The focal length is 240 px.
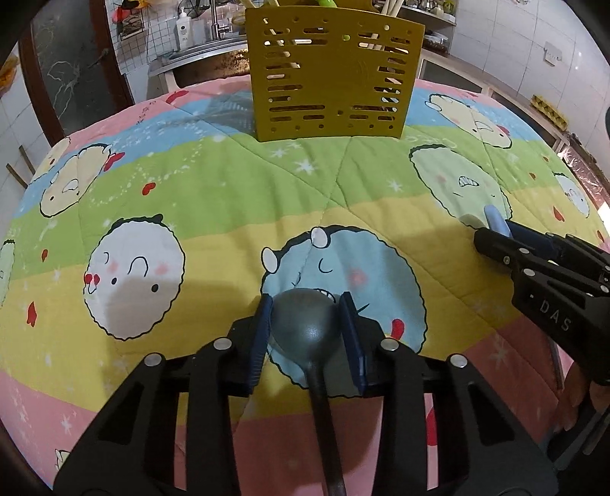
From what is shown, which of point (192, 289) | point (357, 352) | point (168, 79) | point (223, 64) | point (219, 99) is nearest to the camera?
point (357, 352)

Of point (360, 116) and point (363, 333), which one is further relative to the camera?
point (360, 116)

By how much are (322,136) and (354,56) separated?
86mm

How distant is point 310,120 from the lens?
0.197 meters

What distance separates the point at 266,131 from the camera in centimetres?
20.1

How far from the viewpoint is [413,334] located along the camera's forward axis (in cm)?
11.1

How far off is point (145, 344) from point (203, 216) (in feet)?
0.306

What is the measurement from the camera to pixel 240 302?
0.122m

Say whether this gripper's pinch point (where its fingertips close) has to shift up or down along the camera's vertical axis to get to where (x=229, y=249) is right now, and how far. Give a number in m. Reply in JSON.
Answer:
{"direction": "up", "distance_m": 0.031}

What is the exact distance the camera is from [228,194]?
0.164m

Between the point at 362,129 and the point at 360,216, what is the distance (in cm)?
11.3

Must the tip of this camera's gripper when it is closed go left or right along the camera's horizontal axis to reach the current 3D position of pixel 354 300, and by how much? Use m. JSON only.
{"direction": "right", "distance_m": 0.027}

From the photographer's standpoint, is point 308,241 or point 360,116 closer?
point 308,241

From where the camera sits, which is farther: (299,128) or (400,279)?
(299,128)

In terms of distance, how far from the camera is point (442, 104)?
0.903 feet

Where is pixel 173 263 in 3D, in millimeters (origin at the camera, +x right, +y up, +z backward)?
(-84, -13, -133)

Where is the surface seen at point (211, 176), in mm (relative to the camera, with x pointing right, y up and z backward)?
(-75, 54, -175)

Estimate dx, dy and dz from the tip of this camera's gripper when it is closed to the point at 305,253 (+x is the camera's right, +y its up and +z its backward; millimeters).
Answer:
(1, 29, -8)

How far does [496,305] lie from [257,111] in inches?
9.57

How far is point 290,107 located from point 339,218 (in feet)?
0.377

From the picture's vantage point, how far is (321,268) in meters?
0.133

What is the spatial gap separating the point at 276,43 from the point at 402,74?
11.5cm

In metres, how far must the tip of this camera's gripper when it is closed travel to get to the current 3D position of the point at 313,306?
0.024

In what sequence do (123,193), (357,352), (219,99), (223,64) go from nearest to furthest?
(357,352) < (123,193) < (219,99) < (223,64)

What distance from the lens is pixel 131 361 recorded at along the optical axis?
0.096 metres

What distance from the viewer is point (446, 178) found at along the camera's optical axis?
0.178 metres

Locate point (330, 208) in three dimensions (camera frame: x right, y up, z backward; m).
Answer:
(0.017, 0.023, -0.156)
